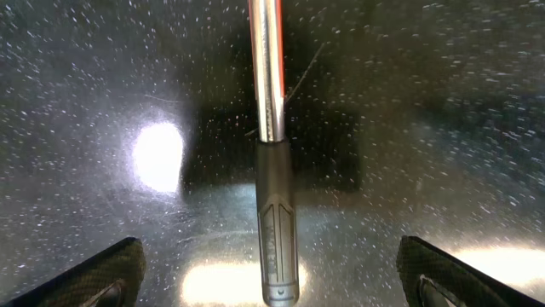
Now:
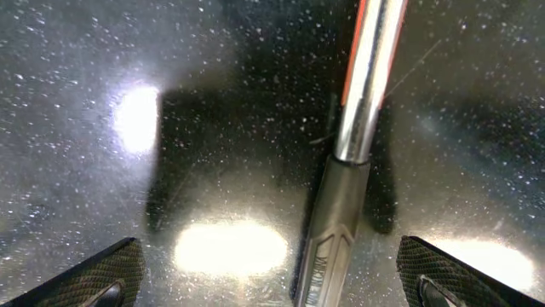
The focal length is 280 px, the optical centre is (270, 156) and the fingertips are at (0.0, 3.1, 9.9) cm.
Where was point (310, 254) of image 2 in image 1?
[261, 227]
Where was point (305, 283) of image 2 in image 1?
[263, 255]
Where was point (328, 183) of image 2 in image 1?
[259, 163]
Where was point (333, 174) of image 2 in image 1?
[261, 154]
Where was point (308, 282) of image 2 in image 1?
[265, 253]
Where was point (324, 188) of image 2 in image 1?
[258, 168]
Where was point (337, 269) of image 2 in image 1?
[284, 236]
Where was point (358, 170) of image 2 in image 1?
[279, 148]
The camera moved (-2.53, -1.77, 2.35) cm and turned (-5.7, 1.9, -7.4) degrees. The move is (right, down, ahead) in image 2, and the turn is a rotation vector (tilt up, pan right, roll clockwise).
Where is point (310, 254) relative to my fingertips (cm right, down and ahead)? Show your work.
Match in image 1: (261, 227)
Lens distortion: small
Without the rotation = (261, 227) rotated by (5.7, -1.9, 7.4) degrees = (245, 196)
Shift in x = 245 - 310 = -65 px
Pixels from centre = 245 - 270 = -25 px
Depth = (focal length * move right - pixels from centre * move ahead) / shift = (280 * (-2.53) - (-25) * 2.35) / (-65) = (-708.4 - (-58.75)) / (-65) = -649.65 / (-65) = 10.0 cm
Right of the camera = (x - centre x) * depth / focal length = (310 - 270) * 10.0 / 280 = 1.4 cm
Down from the camera = (y - centre y) * depth / focal length = (254 - 156) * 10.0 / 280 = 3.5 cm
Offset = (right, down, depth) - fingertips = (1.4, 3.5, 10.0) - (0.0, 3.1, 9.9) = (1.4, 0.4, 0.1) cm
Would closing now pinch that exact spot? yes
